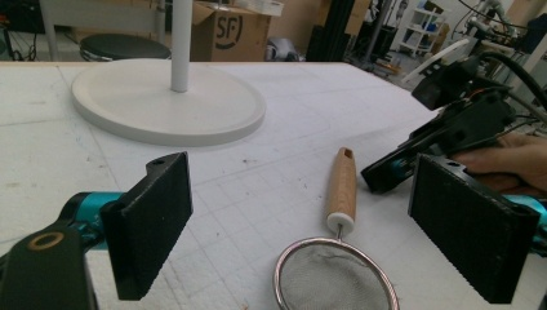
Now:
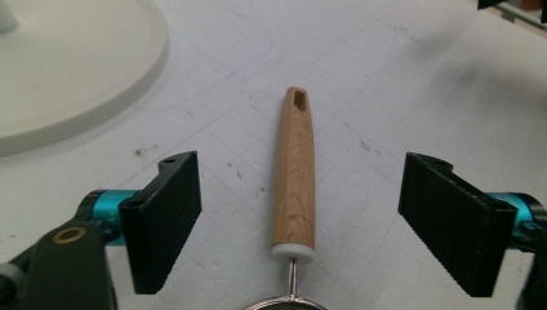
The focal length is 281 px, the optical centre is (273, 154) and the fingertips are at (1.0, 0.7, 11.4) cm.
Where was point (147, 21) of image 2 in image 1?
[254, 100]
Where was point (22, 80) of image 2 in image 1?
[187, 114]
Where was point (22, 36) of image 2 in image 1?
[188, 95]
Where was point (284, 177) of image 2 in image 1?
[337, 184]
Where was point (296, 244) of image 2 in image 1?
[343, 213]
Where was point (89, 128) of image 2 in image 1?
[218, 144]
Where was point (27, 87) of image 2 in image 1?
[190, 117]
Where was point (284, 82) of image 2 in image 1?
[337, 146]
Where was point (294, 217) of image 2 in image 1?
[343, 202]
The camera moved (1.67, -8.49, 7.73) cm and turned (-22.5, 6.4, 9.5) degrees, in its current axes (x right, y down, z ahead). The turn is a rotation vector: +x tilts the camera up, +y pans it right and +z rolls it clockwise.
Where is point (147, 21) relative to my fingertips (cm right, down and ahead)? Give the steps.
In image 1: (254, 100)
Lens distortion: small
Corrected for the turn = (254, 100) rotated by (22.5, -6.4, -9.5) degrees = (195, -25)
Disparity in x = 195 − 147 = 48 px
Pixels from centre = 195 − 273 = -78 px
Depth = (focal length × move right − pixels from centre × move ahead) / disparity = (281 × 1.67 − (-78) × 7.73) / 48 = (469.27 − (-602.94)) / 48 = 1072.21 / 48 = 22.3 cm
Right of the camera ≈ -10.1 cm
Down from the camera ≈ -10.7 cm
From the fingertips = (right, down, depth) − fingertips = (-10.1, -10.7, 22.3) − (1.0, 0.7, 11.4) = (-11.1, -11.4, 10.9) cm
Would closing now pinch that exact spot? no
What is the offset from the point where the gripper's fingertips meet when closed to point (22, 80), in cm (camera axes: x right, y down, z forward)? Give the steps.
In image 1: (187, 114)
Lens distortion: small
Corrected for the turn = (187, 114) rotated by (22.5, -6.4, -9.5) degrees = (119, 5)
Disparity in x = 119 − 22 = 97 px
Pixels from centre = 119 − 273 = -154 px
Depth = (focal length × move right − pixels from centre × move ahead) / disparity = (281 × 1.67 − (-154) × 7.73) / 97 = (469.27 − (-1190.42)) / 97 = 1659.69 / 97 = 17.1 cm
Right of the camera ≈ -15.4 cm
Down from the camera ≈ -4.6 cm
From the fingertips = (right, down, depth) − fingertips = (-15.4, -4.6, 17.1) − (1.0, 0.7, 11.4) = (-16.4, -5.3, 5.7) cm
Would closing now pinch that exact spot? no
